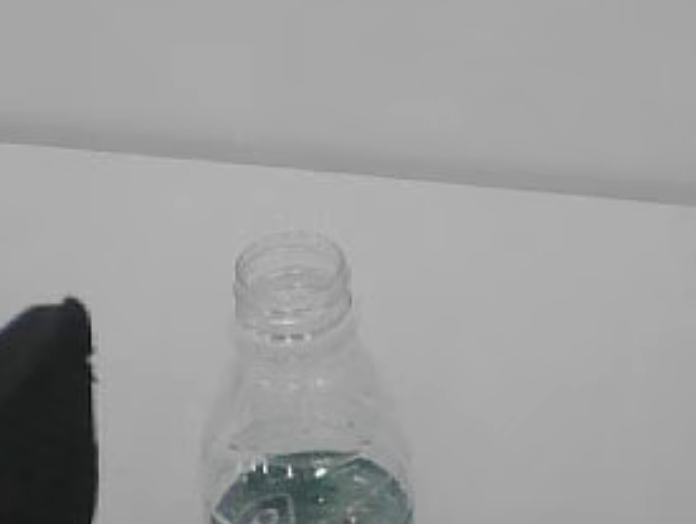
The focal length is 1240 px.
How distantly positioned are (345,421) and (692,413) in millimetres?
226

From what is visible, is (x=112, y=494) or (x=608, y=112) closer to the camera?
(x=112, y=494)

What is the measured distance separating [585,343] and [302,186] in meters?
0.181

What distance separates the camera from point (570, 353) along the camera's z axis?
21.37 inches

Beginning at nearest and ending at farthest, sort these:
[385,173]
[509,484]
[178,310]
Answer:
[509,484]
[178,310]
[385,173]

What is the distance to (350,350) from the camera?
1.098ft

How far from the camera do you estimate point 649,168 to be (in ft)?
2.090

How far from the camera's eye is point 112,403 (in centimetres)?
53.3

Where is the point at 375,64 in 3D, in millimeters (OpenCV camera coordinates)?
(14, -101, 633)

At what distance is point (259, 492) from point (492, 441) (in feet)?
0.610

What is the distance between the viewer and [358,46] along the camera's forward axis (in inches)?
24.74

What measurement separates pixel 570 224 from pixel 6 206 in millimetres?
286

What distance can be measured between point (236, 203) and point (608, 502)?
25.5 centimetres

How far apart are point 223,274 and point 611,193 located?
0.209 m

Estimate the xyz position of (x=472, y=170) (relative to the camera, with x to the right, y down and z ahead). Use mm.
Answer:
(66, -48, 663)

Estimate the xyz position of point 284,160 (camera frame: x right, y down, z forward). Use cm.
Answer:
(-3.5, -5.6, 68.6)

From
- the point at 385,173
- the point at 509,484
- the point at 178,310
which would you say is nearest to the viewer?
the point at 509,484

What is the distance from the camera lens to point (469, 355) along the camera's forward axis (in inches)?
21.43

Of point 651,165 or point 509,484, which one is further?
point 651,165

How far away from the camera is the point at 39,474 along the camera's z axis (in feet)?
0.355

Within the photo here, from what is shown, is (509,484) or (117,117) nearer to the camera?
(509,484)

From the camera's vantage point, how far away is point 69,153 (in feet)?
2.251

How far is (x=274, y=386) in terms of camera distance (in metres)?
0.328
